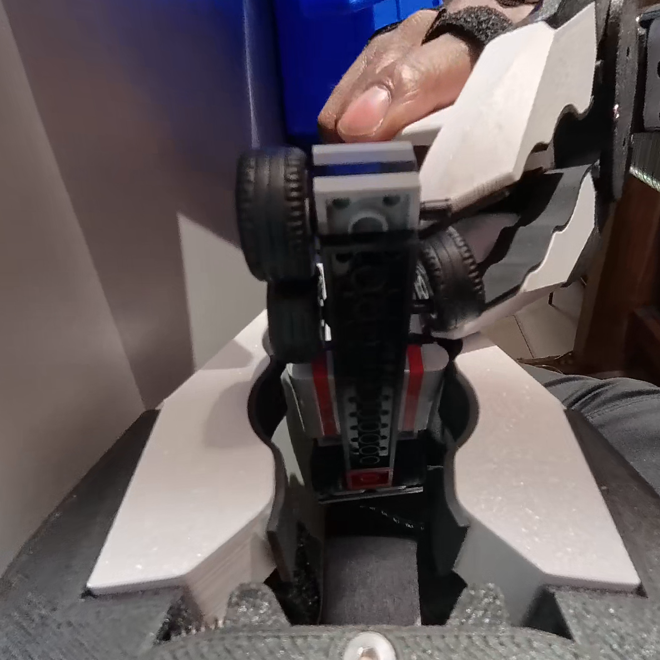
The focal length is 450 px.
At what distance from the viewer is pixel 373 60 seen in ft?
0.587

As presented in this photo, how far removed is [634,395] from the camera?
0.354m

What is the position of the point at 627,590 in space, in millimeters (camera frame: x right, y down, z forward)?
(41, 36, 55)

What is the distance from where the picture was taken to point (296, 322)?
0.086 meters

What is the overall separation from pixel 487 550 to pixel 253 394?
0.055 metres

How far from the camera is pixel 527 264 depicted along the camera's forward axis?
0.115m

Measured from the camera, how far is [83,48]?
0.106 meters

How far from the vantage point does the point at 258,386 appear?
3.90 inches

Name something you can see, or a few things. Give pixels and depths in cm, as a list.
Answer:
- tyre (451,270): 8.8 cm

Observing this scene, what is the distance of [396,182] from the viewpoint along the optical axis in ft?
0.224

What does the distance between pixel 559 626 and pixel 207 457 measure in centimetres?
6.1

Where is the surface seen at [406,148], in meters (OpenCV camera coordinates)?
(0.013, -0.029, 0.073)

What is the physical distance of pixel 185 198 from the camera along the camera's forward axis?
14.8cm
